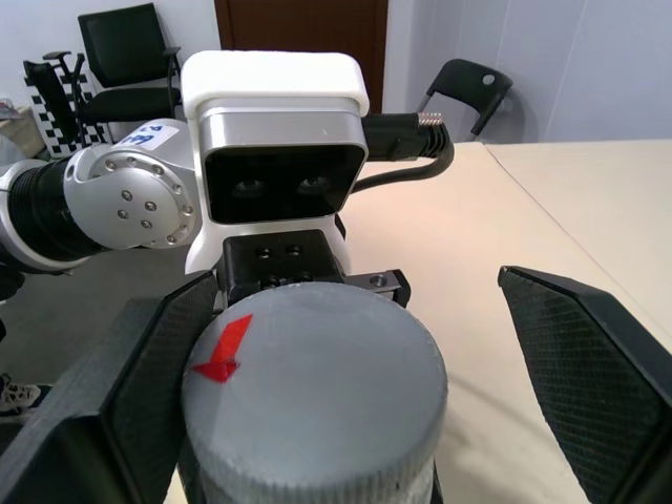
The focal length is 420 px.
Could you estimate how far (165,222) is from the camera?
0.688 ft

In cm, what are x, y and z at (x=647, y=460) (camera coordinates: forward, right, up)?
(5.7, 4.4, -3.0)

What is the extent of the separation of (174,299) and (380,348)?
3.8 centimetres

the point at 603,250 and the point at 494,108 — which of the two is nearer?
the point at 603,250

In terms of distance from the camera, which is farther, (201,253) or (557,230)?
(557,230)

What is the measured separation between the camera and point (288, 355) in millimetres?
74

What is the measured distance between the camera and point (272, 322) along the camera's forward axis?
0.266ft

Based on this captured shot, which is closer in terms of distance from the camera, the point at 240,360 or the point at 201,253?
the point at 240,360

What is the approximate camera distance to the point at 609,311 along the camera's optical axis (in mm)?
70

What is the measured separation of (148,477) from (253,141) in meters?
0.070

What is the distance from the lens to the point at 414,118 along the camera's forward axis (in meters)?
0.133

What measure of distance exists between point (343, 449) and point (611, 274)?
41.5 centimetres

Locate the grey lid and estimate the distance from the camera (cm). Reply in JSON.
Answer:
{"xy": [315, 390], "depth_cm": 6.8}

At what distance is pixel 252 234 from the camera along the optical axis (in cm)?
14.1

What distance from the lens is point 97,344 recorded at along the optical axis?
2.51 inches

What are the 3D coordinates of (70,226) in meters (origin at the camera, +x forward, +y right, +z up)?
(0.219, -0.139, 0.012)

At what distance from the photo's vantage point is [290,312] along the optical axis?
0.083 meters

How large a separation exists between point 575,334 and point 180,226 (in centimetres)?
18.9
